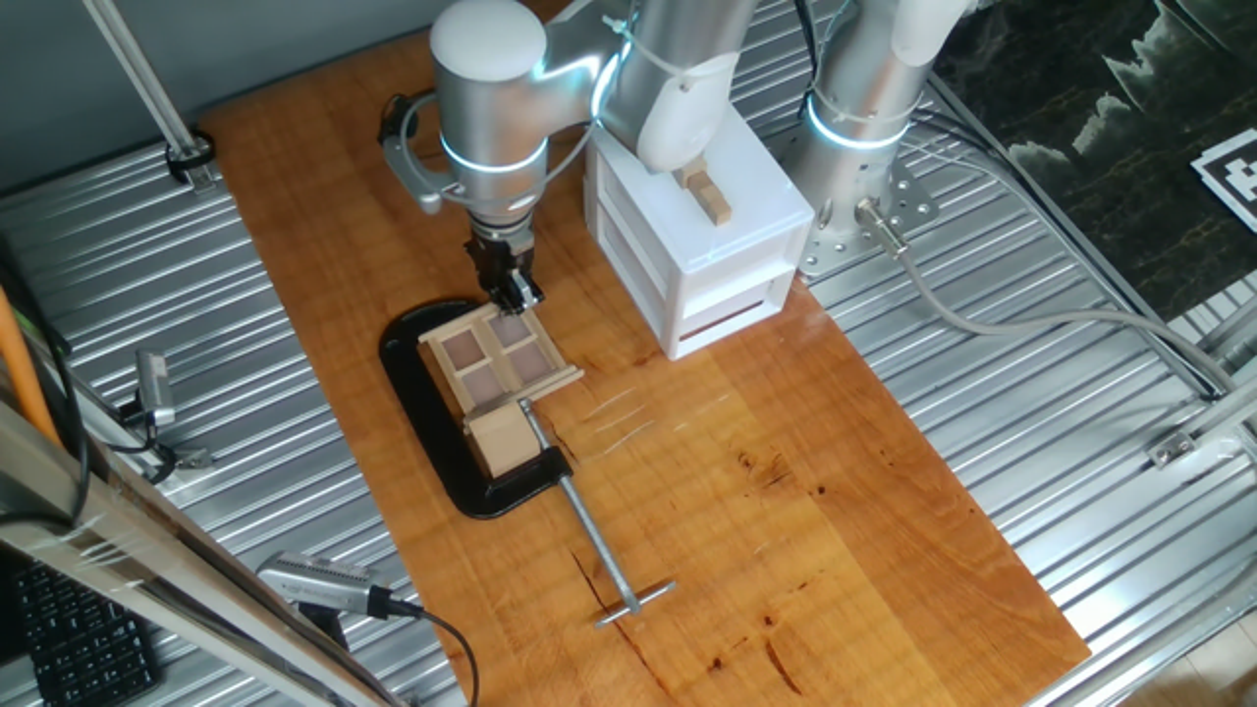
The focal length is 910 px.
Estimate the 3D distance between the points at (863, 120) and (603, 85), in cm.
38.9
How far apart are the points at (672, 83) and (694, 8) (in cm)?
6.6
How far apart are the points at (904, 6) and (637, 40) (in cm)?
30.3
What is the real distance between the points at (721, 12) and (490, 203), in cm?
29.3
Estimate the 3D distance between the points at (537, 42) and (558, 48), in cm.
2.8
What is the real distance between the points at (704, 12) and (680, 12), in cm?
1.9
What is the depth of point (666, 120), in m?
0.769
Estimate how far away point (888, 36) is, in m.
0.937
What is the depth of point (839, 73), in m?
1.017
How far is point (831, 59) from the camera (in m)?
1.023
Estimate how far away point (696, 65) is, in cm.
74.1
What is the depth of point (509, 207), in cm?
88.8
